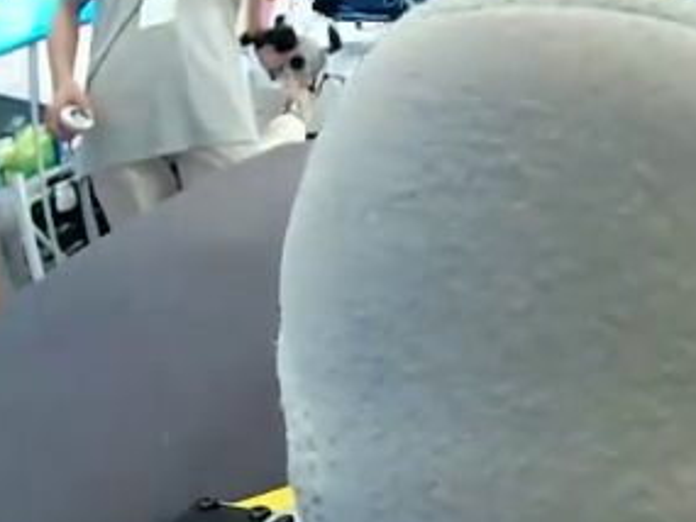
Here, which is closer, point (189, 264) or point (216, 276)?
point (216, 276)

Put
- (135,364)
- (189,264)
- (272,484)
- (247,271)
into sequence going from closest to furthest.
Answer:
(272,484)
(135,364)
(247,271)
(189,264)

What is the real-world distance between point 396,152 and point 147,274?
34.9 centimetres

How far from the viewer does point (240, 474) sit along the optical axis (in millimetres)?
163

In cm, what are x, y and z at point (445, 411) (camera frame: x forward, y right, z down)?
(4.5, 0.9, 1.4)

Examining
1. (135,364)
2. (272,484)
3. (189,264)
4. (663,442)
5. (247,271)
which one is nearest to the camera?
(663,442)

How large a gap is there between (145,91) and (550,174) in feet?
3.366

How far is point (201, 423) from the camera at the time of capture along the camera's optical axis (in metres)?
0.193

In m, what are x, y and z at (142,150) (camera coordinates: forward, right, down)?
(0.946, -0.419, -0.212)

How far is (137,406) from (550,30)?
0.217m

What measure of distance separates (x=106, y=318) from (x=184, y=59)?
0.764 meters

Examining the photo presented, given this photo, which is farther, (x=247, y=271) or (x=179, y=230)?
(x=179, y=230)

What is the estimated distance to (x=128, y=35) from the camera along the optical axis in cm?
88.7

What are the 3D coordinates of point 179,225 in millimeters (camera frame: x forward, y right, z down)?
(476, -164, -34)

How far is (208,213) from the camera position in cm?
50.0

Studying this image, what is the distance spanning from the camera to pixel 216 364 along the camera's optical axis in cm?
23.3

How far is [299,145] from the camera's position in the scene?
2.875 ft

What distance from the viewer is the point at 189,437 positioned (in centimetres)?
18.5

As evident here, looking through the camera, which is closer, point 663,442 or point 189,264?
point 663,442

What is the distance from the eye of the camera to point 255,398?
8.00 inches

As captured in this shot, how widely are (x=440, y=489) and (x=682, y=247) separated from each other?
1.25 inches

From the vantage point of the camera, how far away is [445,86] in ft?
0.158

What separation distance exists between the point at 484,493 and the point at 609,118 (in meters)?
0.036
